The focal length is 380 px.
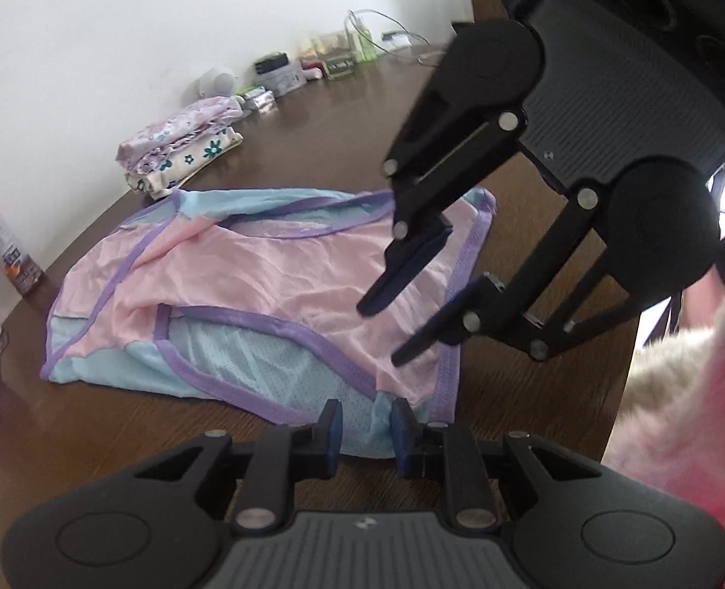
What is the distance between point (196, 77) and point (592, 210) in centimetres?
82.9

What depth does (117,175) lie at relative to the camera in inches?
23.68

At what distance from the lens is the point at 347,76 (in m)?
0.734

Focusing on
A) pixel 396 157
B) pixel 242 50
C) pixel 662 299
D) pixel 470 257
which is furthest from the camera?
pixel 242 50

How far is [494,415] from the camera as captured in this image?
163 mm

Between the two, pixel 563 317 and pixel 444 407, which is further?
pixel 444 407

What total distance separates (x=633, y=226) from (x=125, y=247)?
50.1cm

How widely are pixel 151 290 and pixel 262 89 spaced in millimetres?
641

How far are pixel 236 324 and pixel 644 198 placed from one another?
0.240 metres

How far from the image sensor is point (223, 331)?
0.247m

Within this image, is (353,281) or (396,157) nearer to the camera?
(396,157)

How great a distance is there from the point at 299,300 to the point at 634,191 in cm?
19.8

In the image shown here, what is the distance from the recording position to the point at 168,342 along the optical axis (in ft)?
0.813

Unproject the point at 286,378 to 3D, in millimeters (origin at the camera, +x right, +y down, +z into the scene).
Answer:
(-44, 48, 207)

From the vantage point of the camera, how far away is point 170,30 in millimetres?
560

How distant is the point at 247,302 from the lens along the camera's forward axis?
0.256 meters

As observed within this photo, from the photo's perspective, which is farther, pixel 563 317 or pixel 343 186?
pixel 343 186

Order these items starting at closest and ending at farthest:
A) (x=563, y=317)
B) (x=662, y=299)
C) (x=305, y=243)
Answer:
(x=662, y=299), (x=563, y=317), (x=305, y=243)

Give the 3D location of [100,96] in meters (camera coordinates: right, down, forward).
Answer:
(-0.499, -0.392, 0.512)

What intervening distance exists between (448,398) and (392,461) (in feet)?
0.131

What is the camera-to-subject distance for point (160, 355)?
23.3 centimetres

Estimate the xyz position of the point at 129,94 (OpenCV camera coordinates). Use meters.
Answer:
(-0.459, -0.405, 0.558)

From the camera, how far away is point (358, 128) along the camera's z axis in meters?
0.459
